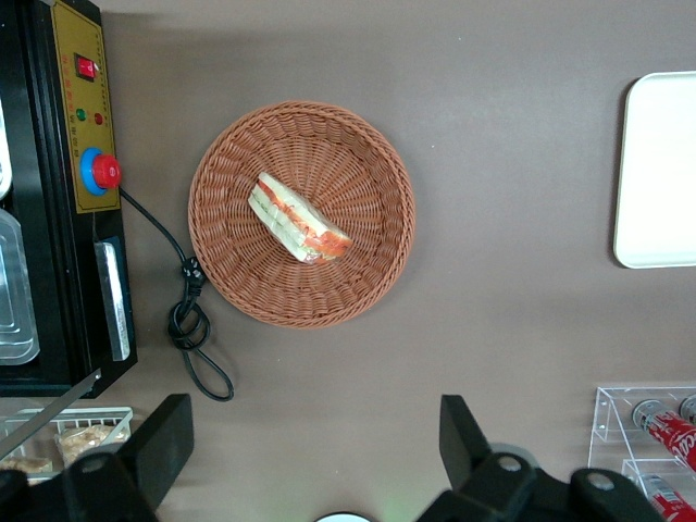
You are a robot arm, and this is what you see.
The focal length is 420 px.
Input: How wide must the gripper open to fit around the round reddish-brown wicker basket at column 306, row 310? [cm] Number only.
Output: 29.1
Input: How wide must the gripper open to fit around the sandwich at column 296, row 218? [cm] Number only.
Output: 5.5
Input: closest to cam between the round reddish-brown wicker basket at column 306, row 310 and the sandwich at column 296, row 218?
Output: sandwich
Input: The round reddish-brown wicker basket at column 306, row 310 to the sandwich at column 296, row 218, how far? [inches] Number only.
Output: 6.0
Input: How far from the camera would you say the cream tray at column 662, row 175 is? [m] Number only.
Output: 0.590
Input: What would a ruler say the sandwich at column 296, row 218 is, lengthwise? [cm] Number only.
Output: 14.1
